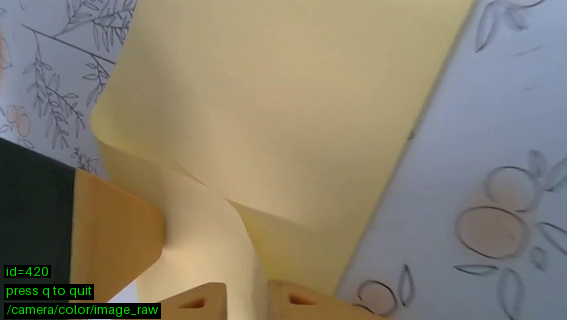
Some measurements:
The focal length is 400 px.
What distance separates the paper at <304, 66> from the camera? 0.105 m.
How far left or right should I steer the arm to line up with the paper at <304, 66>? 0.015 m to the right.
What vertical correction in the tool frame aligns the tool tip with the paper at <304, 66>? 0.047 m up.
